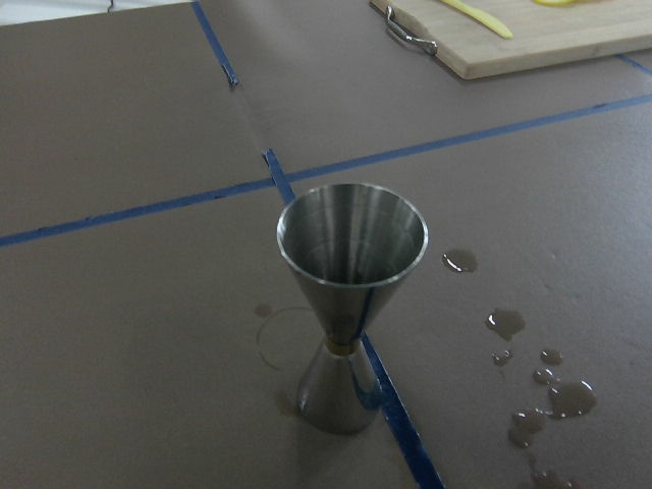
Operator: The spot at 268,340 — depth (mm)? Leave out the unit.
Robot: 257
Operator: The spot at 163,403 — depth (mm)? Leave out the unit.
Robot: 232
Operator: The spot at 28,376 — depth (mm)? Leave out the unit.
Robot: 242
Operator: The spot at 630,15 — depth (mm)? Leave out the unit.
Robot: 537
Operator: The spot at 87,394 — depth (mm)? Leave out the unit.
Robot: 236
